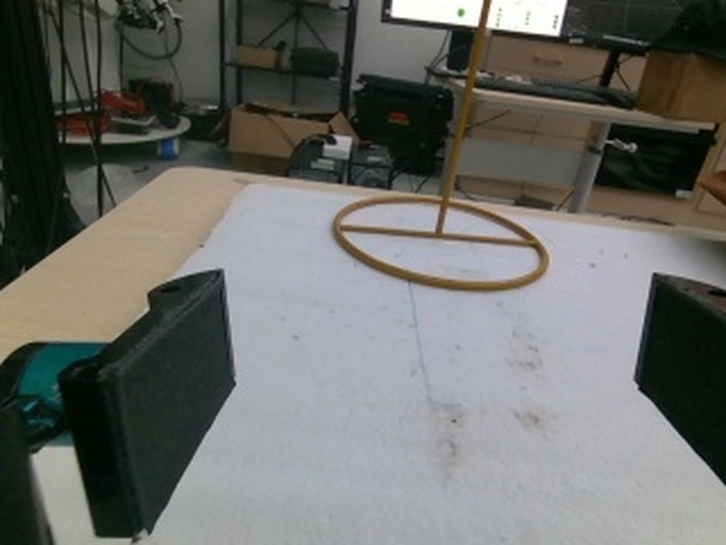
What depth would a depth sensor at the camera report for the point at (x=137, y=42) (feet)? Round it.
Answer:
10
How far off is the point at (x=439, y=303) from the point at (x=482, y=160) (feet)? Round it.
Answer:
6
How far is the point at (x=439, y=303) from where the picture was taken (feet)? Round it.
Answer:
1
Let me know how far beyond the point at (x=82, y=291) the point at (x=243, y=73) sits along the viewing direction. In feet, please. Round it.
Answer:
9
If I'm looking through this camera, how far away is the point at (x=482, y=160) (feet)? Round it.
Answer:
7
In the actual world, the point at (x=339, y=493) is how far from the point at (x=137, y=42) (feet)? Round it.
Answer:
11
